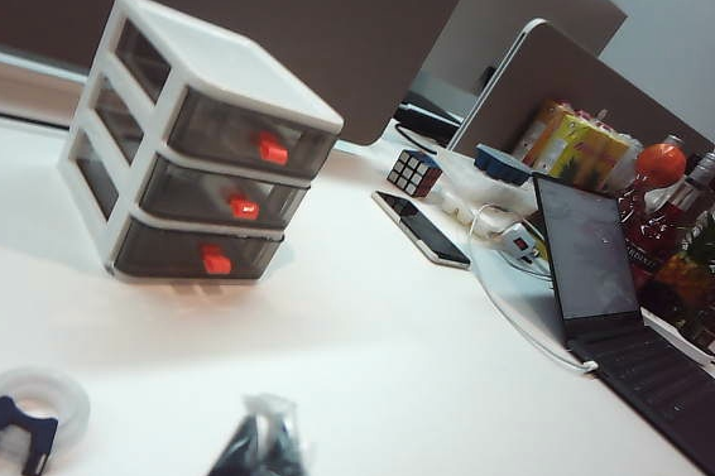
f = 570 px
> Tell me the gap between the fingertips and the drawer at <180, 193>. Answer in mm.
309
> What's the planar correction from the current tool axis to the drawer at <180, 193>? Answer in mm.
left by 89, down by 98
